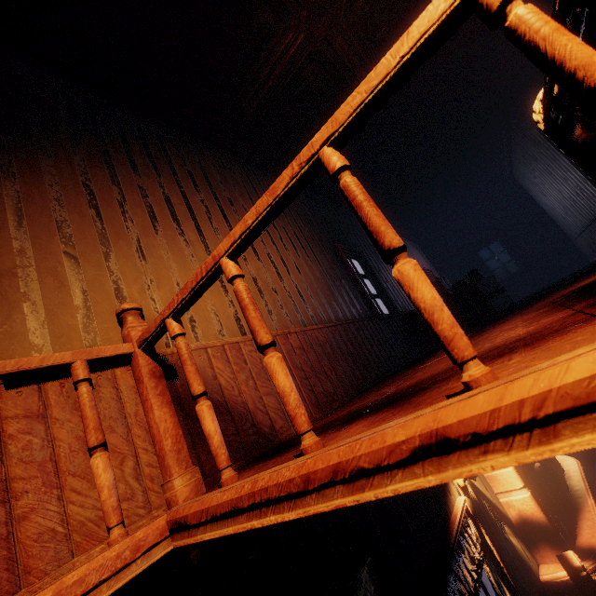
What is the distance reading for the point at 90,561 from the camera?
1.05 m

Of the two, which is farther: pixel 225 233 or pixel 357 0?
pixel 357 0

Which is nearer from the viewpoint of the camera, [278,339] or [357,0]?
[278,339]

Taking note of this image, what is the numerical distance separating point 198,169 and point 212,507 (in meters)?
3.44

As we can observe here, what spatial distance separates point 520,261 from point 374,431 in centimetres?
1230

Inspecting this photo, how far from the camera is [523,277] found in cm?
1034

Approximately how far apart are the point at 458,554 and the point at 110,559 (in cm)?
317

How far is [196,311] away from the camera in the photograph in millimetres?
2312

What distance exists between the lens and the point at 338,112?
91 centimetres

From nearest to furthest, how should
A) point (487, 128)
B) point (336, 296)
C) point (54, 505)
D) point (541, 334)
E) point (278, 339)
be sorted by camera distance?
point (541, 334) → point (54, 505) → point (278, 339) → point (336, 296) → point (487, 128)

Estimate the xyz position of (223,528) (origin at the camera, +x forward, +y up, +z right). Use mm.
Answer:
(1031, -798, -259)

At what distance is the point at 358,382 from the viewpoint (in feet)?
10.8

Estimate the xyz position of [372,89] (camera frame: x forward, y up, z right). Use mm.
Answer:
(846, 591, 213)

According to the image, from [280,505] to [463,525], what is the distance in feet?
11.9

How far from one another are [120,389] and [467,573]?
3.44 meters

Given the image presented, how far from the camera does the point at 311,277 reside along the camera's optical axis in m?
4.01

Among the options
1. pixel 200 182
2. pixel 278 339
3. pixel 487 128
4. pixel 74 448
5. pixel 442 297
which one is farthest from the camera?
pixel 487 128

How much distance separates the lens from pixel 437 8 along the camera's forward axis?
2.44ft

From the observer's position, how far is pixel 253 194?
418 centimetres

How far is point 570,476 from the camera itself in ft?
17.6

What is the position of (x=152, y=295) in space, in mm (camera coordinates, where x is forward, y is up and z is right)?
(2115, 17, -1034)

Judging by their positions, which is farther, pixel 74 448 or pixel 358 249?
pixel 358 249

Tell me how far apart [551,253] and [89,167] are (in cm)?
1258
